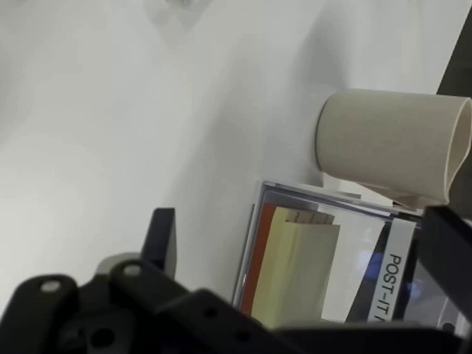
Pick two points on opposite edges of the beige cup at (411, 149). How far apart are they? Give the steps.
Real size ≈ 12.6 cm
Edges: (316, 142), (467, 154)
Size in the image = sqrt((467 - 316)^2 + (154 - 142)^2) = 151 px
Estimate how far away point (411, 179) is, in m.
0.33
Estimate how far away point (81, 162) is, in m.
0.20
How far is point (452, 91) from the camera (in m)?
3.79
